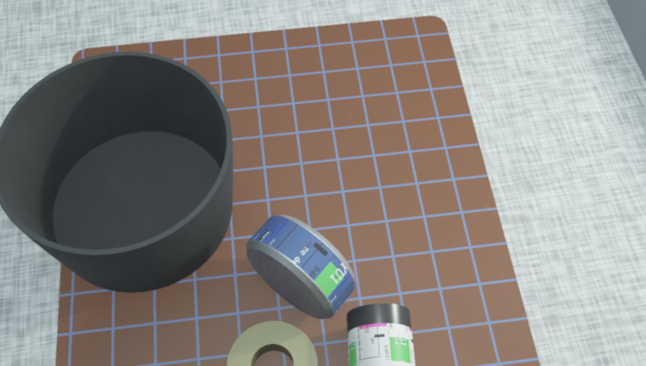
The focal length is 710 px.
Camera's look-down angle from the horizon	61 deg
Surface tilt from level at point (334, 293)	64 deg
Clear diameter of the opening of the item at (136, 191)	16.7 cm
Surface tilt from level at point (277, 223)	38 deg
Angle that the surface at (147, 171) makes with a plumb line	90 deg
